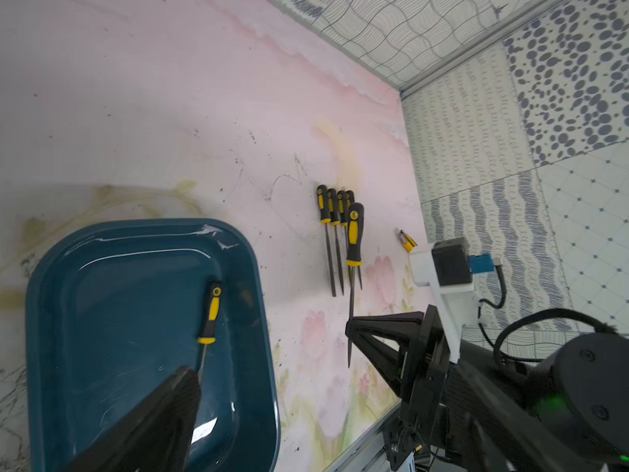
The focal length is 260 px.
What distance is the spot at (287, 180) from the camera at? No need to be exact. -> ~42 cm.
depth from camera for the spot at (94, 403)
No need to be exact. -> ~23 cm.
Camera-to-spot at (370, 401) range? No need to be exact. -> ~46 cm.
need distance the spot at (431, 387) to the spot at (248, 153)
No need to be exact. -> ~34 cm.
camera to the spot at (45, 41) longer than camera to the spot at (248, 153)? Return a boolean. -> False
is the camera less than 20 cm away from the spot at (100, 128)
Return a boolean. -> False
